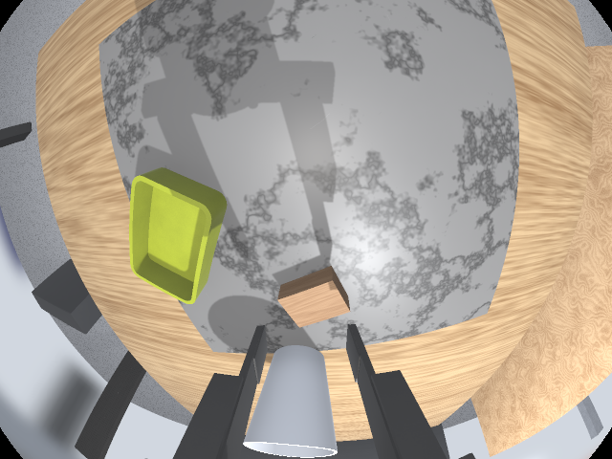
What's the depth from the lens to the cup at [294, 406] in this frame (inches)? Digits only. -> 5.9
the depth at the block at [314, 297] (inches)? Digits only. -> 6.6
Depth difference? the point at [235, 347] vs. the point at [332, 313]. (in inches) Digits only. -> 2.4
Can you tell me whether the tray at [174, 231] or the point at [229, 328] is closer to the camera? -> tray at [174, 231]
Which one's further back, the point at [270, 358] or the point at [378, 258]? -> point at [270, 358]
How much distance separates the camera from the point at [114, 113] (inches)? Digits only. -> 5.0
